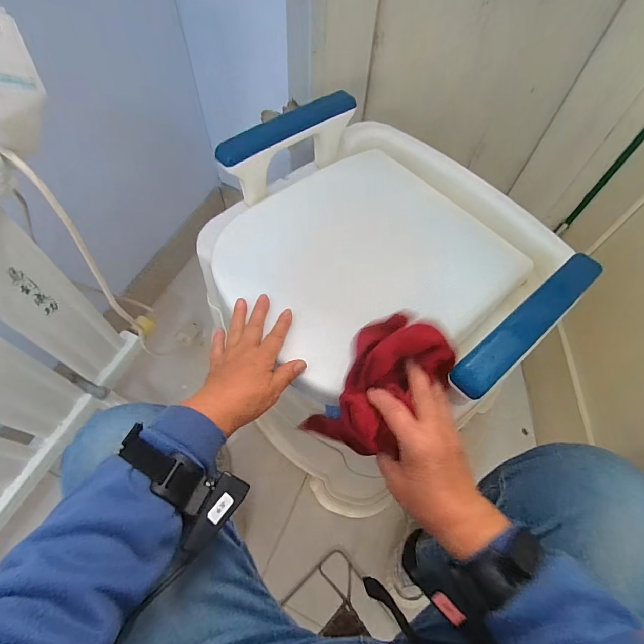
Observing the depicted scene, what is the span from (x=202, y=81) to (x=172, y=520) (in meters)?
0.857

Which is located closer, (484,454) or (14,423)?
(14,423)

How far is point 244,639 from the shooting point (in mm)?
363

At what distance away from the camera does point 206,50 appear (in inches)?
29.48

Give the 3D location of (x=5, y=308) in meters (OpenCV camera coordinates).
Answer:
(-0.402, -0.017, 0.471)

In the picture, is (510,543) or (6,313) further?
(6,313)

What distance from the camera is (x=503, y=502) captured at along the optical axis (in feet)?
1.415

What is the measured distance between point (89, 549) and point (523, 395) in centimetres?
90.2

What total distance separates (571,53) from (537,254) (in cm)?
32.8

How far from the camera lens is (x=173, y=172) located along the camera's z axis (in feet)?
3.491

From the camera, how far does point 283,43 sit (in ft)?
2.219

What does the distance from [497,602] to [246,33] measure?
0.907m

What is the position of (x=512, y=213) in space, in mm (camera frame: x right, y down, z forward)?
(301, -171, 585)

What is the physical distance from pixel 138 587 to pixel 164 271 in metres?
0.862

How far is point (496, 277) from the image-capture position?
0.527 metres

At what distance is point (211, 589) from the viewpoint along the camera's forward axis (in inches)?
14.19

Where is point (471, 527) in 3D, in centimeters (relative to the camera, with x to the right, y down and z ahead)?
(12.8, 17.6, 31.7)

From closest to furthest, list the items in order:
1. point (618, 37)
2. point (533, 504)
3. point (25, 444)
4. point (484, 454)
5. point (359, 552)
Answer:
point (533, 504)
point (618, 37)
point (25, 444)
point (359, 552)
point (484, 454)

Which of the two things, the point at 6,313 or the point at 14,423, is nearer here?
the point at 6,313

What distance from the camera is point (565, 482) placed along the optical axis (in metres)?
0.401

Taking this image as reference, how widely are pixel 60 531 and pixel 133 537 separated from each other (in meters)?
0.048

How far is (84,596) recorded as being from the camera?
0.240 meters

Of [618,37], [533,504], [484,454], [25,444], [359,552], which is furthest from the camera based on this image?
[484,454]
